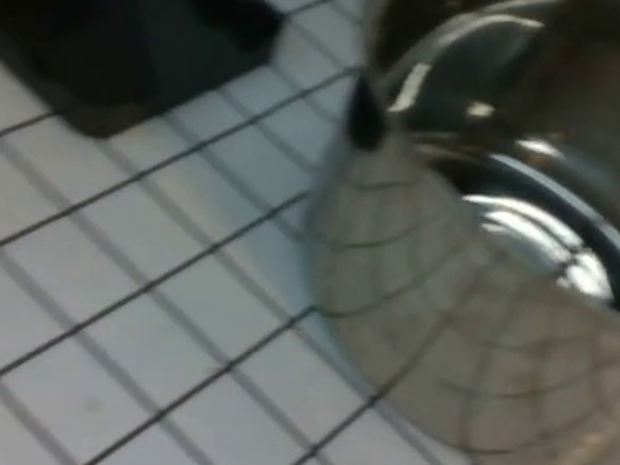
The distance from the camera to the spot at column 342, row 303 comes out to 417 millimetres.
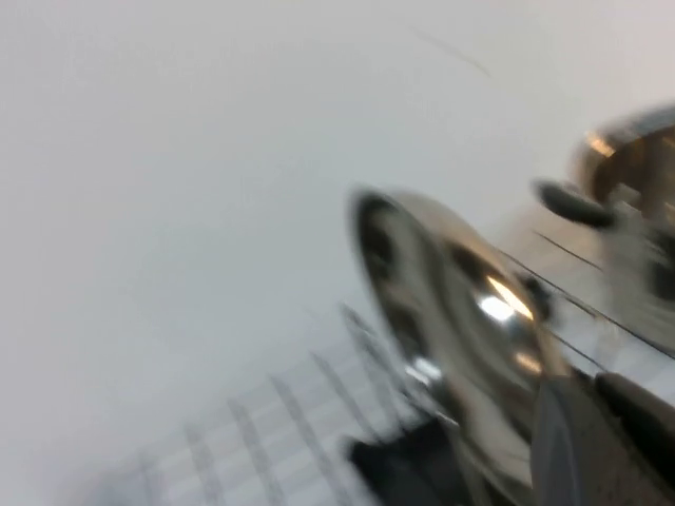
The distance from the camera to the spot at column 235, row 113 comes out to 558 millimetres.
